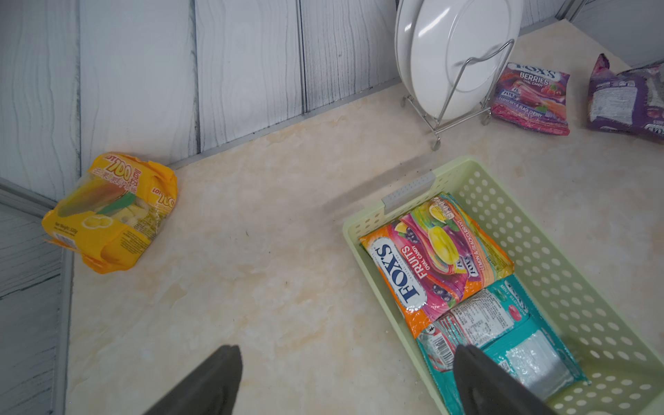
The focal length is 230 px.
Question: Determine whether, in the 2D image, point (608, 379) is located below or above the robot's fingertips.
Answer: Below

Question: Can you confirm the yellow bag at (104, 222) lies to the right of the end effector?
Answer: No

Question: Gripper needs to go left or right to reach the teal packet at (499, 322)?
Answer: right

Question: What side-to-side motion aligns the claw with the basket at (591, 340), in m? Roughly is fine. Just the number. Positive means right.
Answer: 0.28

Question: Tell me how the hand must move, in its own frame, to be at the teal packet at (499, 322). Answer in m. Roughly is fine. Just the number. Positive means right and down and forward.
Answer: 0.19, 0.14, 0.14

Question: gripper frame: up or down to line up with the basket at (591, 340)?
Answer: down

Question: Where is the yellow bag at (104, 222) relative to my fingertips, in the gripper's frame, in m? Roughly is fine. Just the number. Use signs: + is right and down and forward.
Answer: -0.35, 0.07, 0.24

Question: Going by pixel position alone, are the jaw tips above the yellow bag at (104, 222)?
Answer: No

